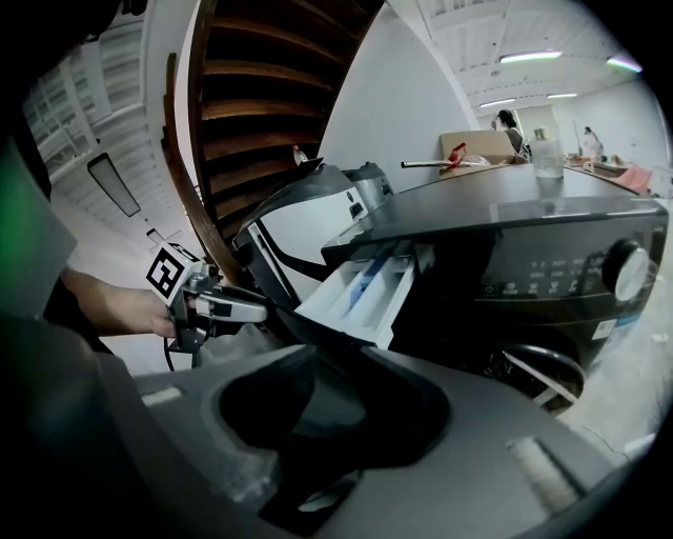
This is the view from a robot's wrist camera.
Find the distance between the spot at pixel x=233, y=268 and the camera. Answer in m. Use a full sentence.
In camera coordinates, the spot at pixel x=233, y=268 has a depth of 1.38 m.
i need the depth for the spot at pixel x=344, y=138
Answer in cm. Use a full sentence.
Looking through the camera, the spot at pixel x=344, y=138 is about 138 cm away.
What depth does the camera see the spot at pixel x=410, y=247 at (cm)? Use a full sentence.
The spot at pixel x=410, y=247 lies at roughly 20 cm from the camera.
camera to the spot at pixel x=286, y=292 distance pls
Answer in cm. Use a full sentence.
Along the camera's viewing axis, the spot at pixel x=286, y=292 is 76 cm out.
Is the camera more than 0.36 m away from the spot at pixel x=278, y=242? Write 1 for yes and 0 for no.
1
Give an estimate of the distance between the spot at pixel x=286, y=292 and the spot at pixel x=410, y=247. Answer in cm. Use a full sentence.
The distance separating the spot at pixel x=286, y=292 and the spot at pixel x=410, y=247 is roughly 67 cm.
